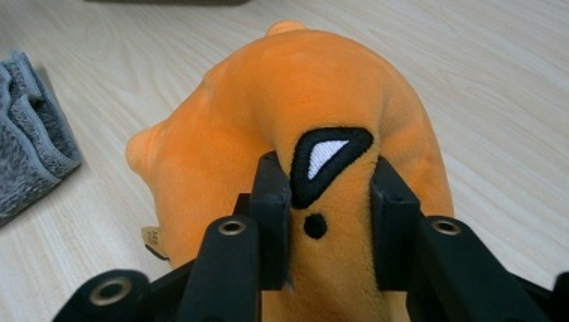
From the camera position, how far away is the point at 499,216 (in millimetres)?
195

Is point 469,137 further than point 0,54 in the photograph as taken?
No

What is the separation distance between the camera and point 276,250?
0.076m

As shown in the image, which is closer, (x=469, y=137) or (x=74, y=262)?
(x=74, y=262)

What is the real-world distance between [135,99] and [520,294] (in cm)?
27.3

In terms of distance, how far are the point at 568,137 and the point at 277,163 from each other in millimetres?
239

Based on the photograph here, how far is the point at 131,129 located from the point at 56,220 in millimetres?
78

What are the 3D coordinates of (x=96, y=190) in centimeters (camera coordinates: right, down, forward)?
(-12.6, 2.0, 22.1)

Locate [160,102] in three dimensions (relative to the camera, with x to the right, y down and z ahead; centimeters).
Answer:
(-9.8, -4.6, 25.9)

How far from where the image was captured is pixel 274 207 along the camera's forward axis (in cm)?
7.4

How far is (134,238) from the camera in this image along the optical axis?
0.202 m

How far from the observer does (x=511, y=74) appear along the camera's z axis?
25.4 centimetres

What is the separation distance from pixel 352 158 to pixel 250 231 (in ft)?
0.105

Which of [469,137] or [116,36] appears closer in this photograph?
[469,137]

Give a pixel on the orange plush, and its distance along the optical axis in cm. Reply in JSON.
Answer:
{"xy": [304, 125], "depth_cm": 8.5}

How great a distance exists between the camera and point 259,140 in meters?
0.103

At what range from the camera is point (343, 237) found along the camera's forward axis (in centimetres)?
8.1

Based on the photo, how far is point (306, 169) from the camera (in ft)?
0.272
